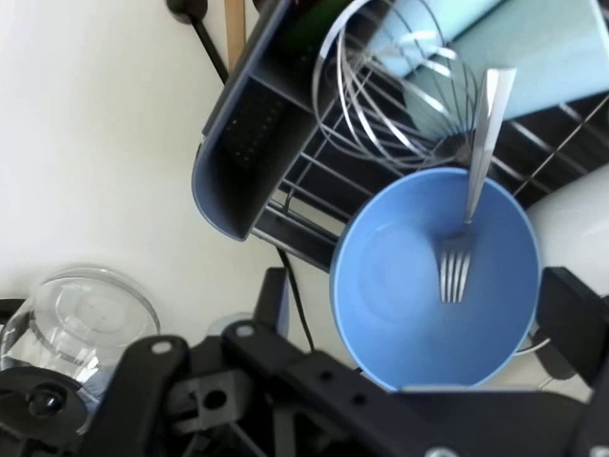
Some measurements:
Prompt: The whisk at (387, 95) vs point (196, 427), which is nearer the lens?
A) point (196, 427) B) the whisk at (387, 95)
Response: A

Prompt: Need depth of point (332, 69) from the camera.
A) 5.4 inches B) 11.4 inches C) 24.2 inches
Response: B

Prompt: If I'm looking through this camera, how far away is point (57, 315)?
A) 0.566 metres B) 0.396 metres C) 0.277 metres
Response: A

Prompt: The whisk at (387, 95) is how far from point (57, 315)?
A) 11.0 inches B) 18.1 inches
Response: B

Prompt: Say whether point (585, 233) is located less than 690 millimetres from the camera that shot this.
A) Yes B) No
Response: A

